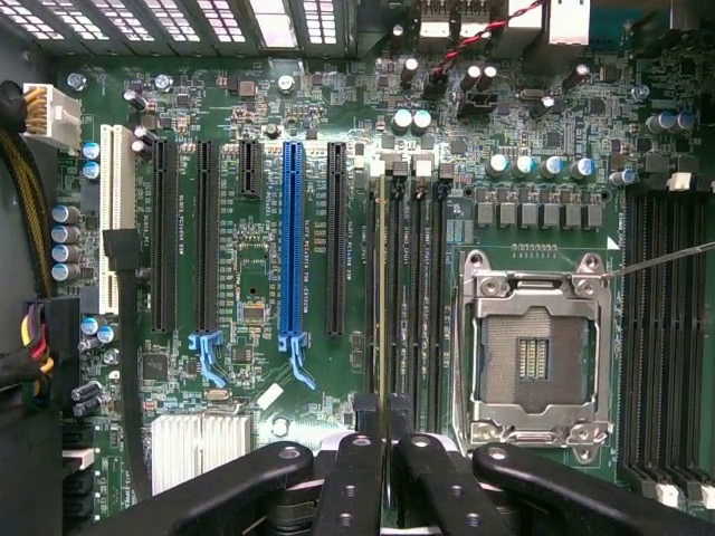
(1) I want to know how far pixel (x=373, y=233) is from the camera. Give it in cm.
Solution: 21.0 cm.
(2) What depth does the camera see pixel (x=212, y=184) at in cm?
Solution: 20.8 cm.
(3) Depth estimate for the square socket near (x=540, y=346), please. Give it in cm.
Solution: 21.0 cm.
(4) What depth does the camera see pixel (x=59, y=319) at in cm?
Solution: 19.6 cm.
